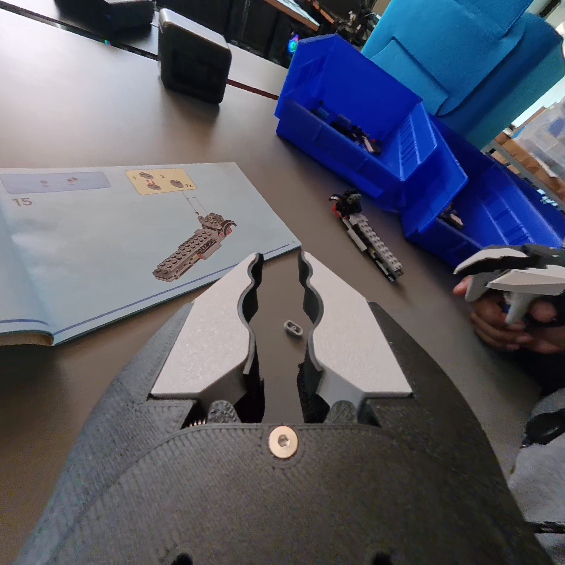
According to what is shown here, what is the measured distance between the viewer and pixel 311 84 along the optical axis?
0.43 m

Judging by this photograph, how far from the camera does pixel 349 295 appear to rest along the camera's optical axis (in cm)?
9.9

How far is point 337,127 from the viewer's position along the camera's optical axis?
0.47 metres

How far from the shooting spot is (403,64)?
0.49 meters

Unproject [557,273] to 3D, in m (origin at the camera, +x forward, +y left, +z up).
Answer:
(0.208, -0.242, 0.008)

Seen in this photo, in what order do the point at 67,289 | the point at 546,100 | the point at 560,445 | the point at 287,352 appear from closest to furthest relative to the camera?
the point at 67,289 < the point at 287,352 < the point at 560,445 < the point at 546,100

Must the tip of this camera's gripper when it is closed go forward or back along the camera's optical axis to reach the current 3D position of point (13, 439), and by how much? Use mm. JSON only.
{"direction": "back", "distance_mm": 52}

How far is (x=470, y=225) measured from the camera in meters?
0.48

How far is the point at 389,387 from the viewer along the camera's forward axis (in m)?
0.07

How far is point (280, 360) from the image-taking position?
0.17 m

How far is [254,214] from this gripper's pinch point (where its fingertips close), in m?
0.11

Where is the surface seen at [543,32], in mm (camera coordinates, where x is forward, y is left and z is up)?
(360, -396, 379)

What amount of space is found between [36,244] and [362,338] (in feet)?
0.61

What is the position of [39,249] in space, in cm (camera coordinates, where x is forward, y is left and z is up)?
(14.0, 14.3, 1.9)

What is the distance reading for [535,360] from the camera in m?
0.31

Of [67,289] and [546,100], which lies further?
[546,100]

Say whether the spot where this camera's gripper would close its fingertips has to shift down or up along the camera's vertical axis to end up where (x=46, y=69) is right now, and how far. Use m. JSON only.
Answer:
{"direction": "up", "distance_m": 0.181}

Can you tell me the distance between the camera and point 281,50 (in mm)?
2698

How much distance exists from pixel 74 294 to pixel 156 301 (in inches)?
1.66

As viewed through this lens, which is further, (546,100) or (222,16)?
(546,100)

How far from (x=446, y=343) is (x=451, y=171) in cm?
21.9

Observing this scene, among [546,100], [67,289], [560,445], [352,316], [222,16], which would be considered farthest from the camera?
[546,100]

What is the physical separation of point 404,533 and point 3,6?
0.49 metres

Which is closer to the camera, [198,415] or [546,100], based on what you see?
[198,415]

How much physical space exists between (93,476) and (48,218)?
0.558ft

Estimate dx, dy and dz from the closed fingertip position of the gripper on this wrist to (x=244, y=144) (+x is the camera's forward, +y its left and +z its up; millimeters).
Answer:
(150, 48, 161)

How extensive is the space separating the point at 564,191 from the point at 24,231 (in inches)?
69.91
